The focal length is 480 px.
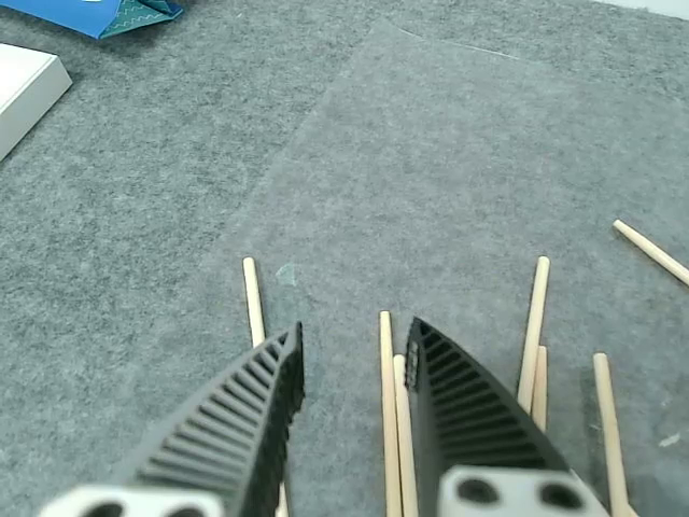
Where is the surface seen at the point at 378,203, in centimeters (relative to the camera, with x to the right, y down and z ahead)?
(2.0, -3.2, 27.4)

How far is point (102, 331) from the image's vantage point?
0.23m

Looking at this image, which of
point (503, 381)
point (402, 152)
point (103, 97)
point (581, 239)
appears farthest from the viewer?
point (103, 97)

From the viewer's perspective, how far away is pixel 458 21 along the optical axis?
362 millimetres

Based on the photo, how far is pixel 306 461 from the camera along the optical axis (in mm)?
204

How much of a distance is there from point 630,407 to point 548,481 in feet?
0.56

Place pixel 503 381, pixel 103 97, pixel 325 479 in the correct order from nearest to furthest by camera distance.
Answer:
pixel 325 479, pixel 503 381, pixel 103 97

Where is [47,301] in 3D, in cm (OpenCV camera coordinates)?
(-14.7, 2.1, 24.4)

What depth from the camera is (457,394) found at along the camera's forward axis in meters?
0.10

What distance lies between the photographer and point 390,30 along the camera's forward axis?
14.03 inches

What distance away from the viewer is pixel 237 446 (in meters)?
0.09

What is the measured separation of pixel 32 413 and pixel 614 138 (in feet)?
1.13

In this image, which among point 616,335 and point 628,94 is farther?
point 628,94

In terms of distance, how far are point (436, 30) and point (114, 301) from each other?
28.4cm

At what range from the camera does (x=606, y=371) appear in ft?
0.70

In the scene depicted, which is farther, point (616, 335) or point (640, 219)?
point (640, 219)

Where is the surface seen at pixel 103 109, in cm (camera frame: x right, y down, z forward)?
(-15.4, -9.7, 31.6)

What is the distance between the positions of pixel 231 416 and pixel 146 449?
1.6 cm

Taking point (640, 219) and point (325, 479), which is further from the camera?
point (640, 219)

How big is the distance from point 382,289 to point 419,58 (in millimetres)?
184

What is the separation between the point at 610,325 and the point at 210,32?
1.065 feet

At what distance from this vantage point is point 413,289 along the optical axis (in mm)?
245

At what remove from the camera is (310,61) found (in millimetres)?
339
